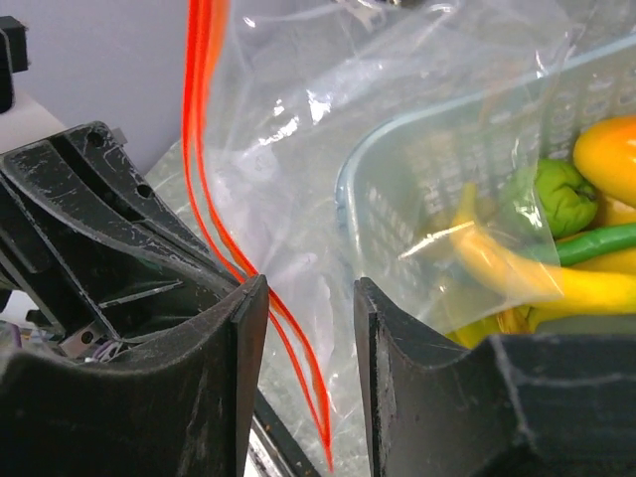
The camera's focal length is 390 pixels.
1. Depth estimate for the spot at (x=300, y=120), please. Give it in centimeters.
Approximately 57.6 centimeters.
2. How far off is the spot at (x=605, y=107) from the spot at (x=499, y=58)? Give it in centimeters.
Around 23.8 centimeters.
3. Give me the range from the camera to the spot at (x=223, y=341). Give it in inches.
It's roughly 3.4 inches from the lens.
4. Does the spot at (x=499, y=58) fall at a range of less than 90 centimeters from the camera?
yes
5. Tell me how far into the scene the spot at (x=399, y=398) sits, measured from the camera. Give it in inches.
Its depth is about 2.3 inches.
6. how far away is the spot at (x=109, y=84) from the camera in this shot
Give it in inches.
Approximately 24.0 inches.
